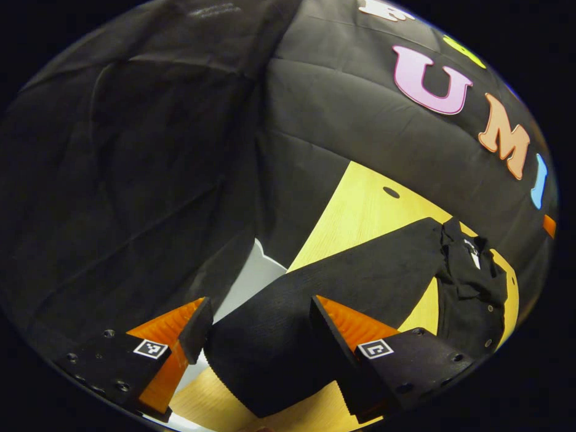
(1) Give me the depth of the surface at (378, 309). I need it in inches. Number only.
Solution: 5.9
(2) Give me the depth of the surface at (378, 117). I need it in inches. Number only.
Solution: 20.7
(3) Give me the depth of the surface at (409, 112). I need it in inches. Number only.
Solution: 18.5
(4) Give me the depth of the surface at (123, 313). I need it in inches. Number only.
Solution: 10.0
